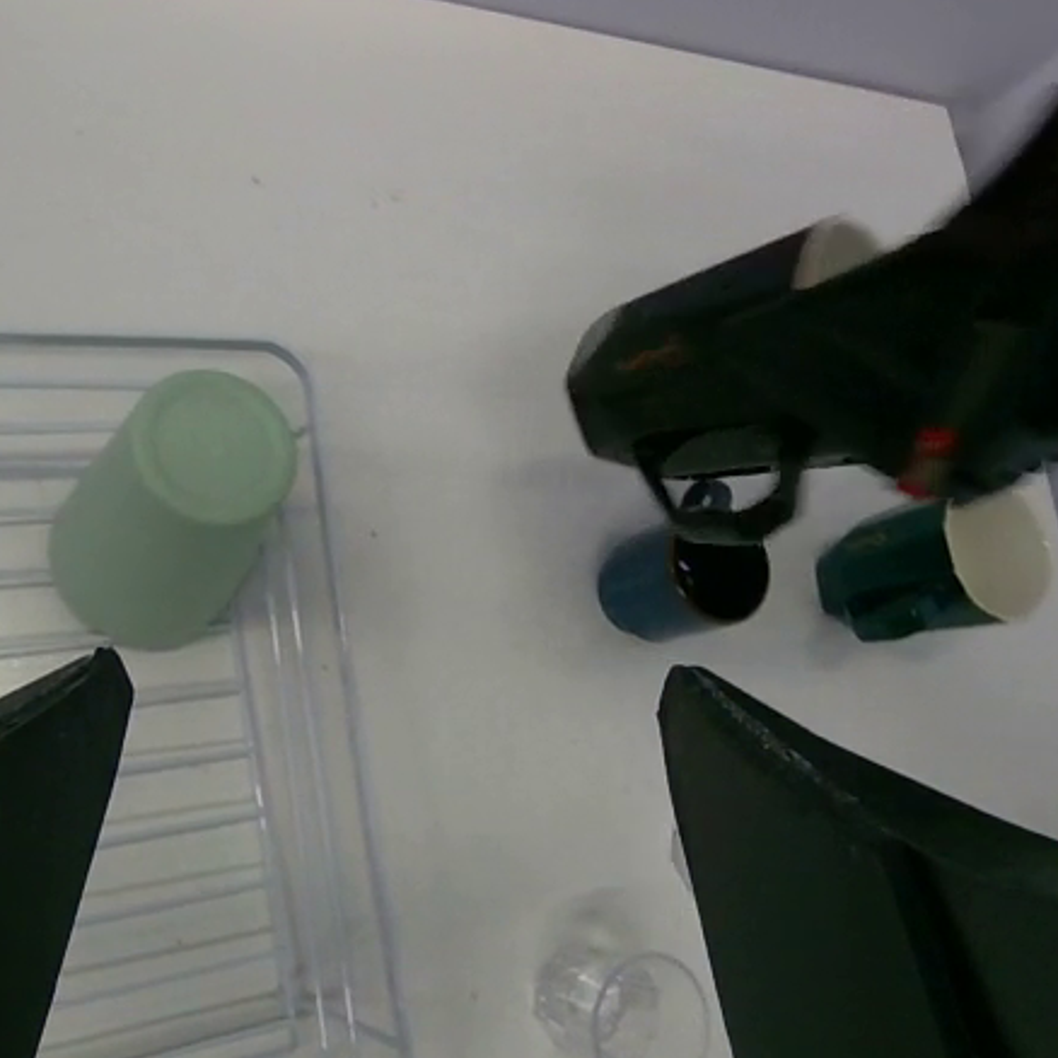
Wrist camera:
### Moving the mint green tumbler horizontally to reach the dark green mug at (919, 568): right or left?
Right

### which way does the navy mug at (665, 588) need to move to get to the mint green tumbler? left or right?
Left

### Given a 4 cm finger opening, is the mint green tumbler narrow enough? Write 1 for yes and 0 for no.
0

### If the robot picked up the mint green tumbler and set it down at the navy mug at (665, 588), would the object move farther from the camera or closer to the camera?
Farther

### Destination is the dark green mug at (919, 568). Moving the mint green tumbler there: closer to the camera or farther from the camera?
Farther

